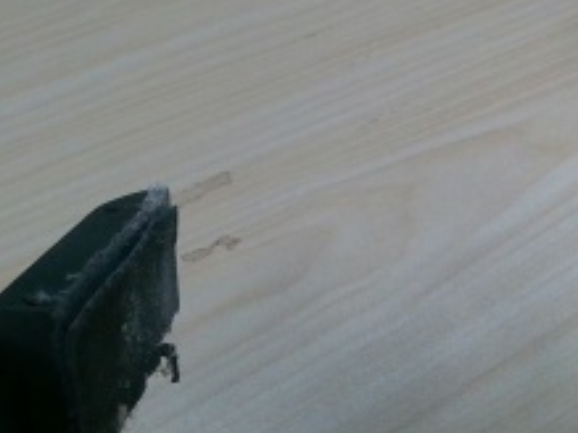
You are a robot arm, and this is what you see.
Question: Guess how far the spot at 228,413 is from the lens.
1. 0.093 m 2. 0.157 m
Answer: 2

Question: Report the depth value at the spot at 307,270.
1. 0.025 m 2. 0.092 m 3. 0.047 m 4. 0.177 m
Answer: 4

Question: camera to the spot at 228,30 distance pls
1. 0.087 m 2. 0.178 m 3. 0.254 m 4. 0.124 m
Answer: 3

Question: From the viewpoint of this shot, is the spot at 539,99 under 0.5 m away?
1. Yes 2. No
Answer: 1

